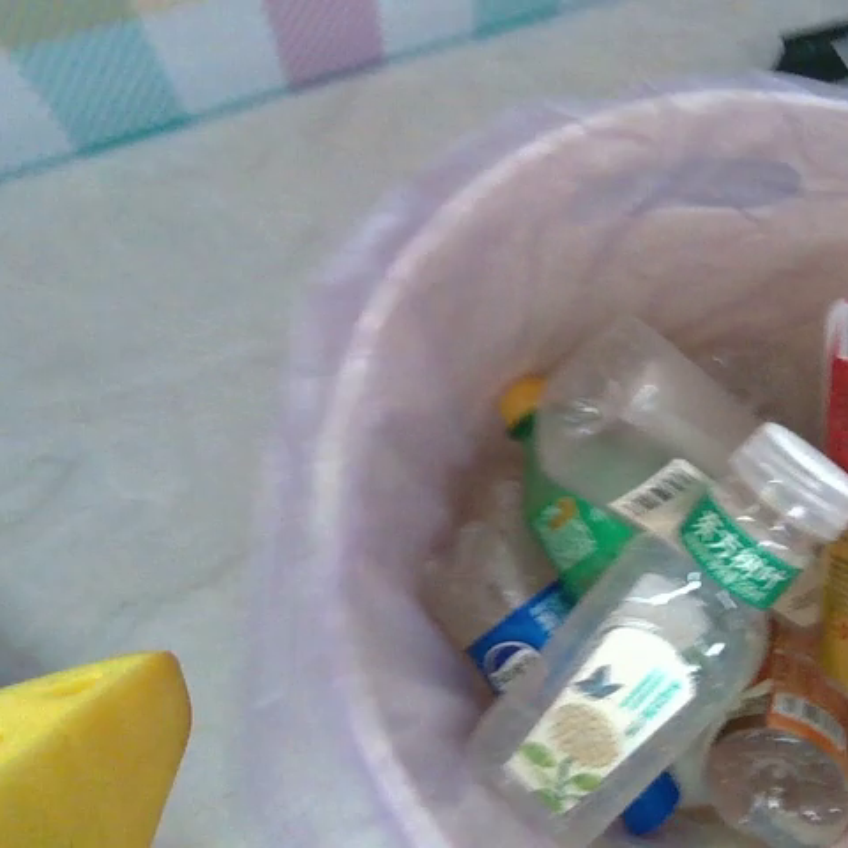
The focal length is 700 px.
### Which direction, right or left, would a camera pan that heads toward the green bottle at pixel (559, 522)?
right

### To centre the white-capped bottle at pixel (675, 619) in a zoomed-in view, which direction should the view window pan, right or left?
right

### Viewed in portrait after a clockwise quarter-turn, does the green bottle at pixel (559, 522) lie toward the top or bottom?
bottom

